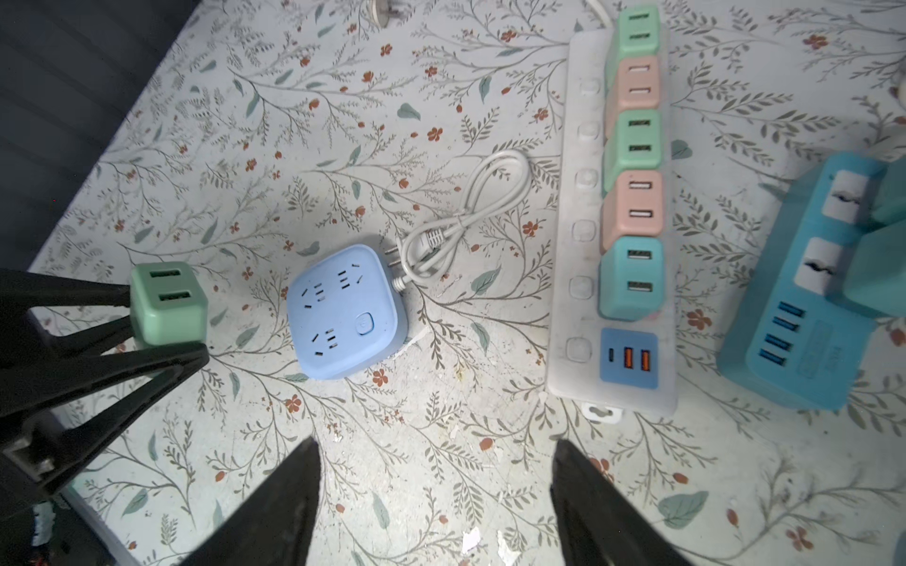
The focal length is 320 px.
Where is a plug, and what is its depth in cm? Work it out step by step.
Location: (170, 304)
Opposite edges: (166, 262), (171, 344)
Apparent span = √((171 − 166)² + (344 − 262)²) = 82 px
Real span ≈ 4.3 cm
Depth = focal length × real span / apparent span = 320 × 4.3 / 82 = 16.8 cm
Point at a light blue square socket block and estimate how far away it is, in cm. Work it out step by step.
Location: (345, 310)
Opposite edges: (316, 263), (368, 366)
Apparent span = √((368 − 316)² + (366 − 263)²) = 115 px
Real span ≈ 10.1 cm
Depth = focal length × real span / apparent span = 320 × 10.1 / 115 = 28.1 cm
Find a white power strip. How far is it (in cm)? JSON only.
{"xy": [578, 294], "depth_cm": 22.8}
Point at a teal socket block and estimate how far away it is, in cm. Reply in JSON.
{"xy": [793, 342], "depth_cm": 19.2}
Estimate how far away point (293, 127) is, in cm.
39.4
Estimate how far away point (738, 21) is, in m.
0.28
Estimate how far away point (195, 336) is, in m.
0.17
